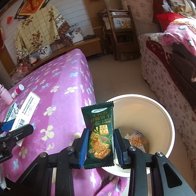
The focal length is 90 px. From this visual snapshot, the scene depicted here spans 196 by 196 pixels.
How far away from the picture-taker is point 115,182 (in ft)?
0.626

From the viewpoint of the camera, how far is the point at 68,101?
247 mm

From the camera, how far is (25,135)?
106mm

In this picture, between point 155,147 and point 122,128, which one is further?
point 122,128

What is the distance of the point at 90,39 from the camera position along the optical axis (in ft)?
4.212

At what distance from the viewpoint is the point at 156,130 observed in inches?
11.09

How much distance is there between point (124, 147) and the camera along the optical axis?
0.073 metres

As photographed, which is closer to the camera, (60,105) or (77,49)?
(60,105)

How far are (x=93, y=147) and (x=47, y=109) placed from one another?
0.684 feet

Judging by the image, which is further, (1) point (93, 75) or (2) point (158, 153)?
(1) point (93, 75)

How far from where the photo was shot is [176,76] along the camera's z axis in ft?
1.026

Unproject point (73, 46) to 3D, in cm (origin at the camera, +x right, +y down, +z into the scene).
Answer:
(-38.1, -79.7, 123.7)

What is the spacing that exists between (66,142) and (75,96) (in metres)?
0.133

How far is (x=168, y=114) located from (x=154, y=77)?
513mm

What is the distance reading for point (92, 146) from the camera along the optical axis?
9.7cm

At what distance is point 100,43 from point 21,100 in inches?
52.72

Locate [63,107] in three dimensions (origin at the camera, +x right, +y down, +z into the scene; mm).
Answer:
(-92, 25, 233)
